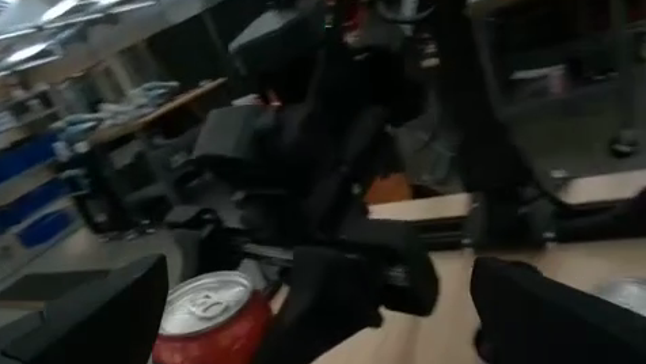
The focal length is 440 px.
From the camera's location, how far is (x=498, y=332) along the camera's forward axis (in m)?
0.099

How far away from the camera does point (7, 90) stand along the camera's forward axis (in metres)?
5.034

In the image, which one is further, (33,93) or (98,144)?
(33,93)

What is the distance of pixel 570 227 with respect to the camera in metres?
0.625

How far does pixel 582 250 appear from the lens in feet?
1.976

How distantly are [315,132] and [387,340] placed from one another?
394 mm

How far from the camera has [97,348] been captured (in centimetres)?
7.0

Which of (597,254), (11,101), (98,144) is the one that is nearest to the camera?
(597,254)

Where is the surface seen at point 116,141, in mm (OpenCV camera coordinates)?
(-1795, -348, 3682)

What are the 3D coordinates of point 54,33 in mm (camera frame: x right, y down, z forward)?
(-3309, -1838, 5208)

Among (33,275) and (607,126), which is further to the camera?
(33,275)

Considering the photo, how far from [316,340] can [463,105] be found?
17.46 inches

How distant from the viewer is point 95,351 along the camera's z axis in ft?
0.228

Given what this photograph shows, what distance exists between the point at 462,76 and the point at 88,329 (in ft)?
1.836

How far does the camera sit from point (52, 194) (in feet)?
16.553

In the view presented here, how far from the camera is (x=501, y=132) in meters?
0.595

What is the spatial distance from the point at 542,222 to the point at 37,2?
20.381ft

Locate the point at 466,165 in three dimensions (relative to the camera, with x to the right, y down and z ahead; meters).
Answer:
(0.194, -0.022, 0.622)

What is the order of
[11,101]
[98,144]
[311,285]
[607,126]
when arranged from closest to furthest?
[311,285] < [607,126] < [98,144] < [11,101]

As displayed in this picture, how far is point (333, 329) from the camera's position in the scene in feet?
0.732

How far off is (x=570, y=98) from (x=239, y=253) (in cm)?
328.3

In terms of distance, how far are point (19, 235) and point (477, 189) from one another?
522.5 centimetres

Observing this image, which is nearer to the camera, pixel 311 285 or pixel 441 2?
pixel 311 285
